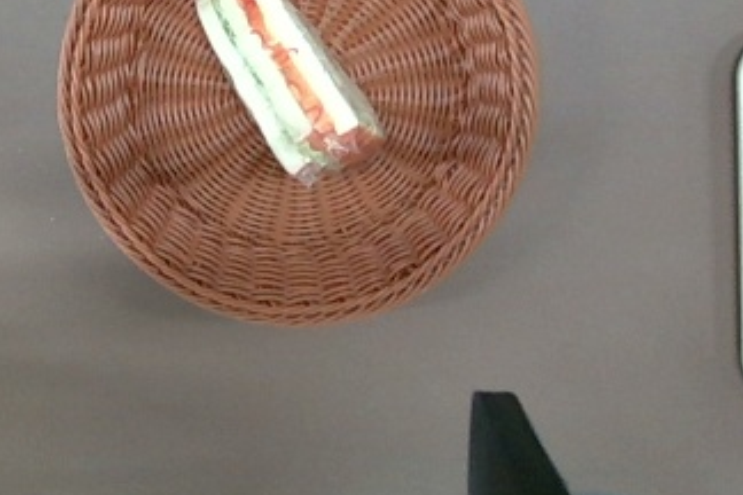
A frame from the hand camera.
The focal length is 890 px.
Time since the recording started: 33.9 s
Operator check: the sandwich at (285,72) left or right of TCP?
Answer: right
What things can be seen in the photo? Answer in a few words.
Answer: Wicker basket, wrapped sandwich, grey surface, dark gripper finger, edge of a pale object
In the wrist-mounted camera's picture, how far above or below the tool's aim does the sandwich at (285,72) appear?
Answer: up: 0.02 m
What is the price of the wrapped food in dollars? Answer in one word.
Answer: Unknown
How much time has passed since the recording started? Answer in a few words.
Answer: 33.9 s
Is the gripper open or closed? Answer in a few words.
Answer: Can't tell, only one finger shows
